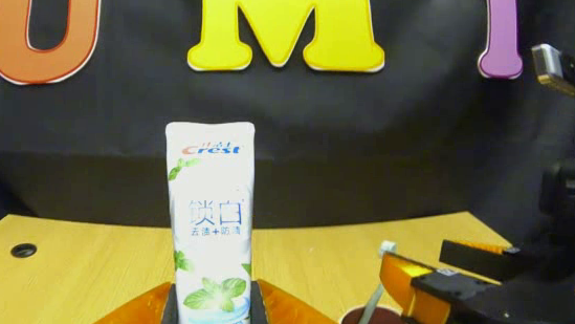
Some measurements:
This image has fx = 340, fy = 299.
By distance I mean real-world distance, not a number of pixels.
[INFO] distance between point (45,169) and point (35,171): 27 millimeters
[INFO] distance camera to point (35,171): 502 millimeters
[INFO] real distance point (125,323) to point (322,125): 495 millimeters
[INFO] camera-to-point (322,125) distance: 556 millimeters
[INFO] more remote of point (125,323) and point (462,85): Point (462,85)
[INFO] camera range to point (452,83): 564 millimeters
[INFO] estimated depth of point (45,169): 505 millimeters
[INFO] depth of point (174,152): 119 millimeters
